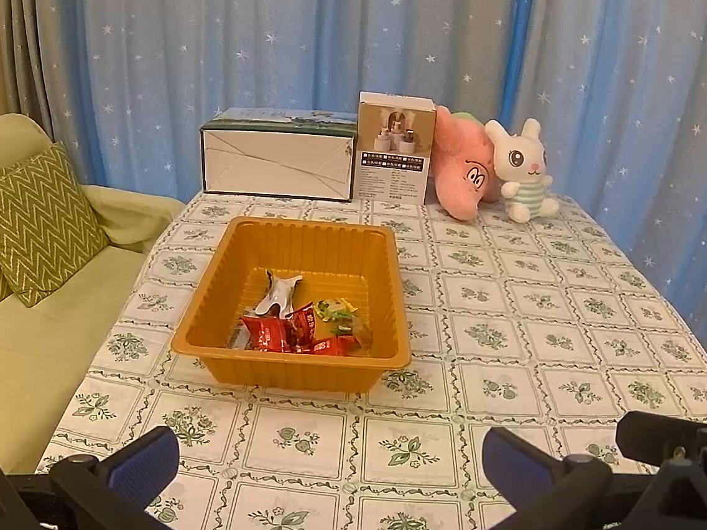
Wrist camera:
Prompt: Name the wider object in real life: the orange plastic tray at 341,260 or the small product box at 393,125.
Response: the orange plastic tray

Prompt: In terms of the image's left and right, which way does the orange plastic tray at 341,260 go to reach the pink plush at 462,148?
Response: right

Prompt: Across the image, toward the white bunny plush at 521,159, which way does the small product box at 393,125 need to go? Left or right?
Response: right

Prompt: Which way, up or down in the image, would the orange plastic tray at 341,260 have to slide to end up at the small product box at 393,125?
Response: up

Prompt: vertically in the picture, does the pink plush at 462,148 go down or up to reach the orange plastic tray at 341,260?
Response: down

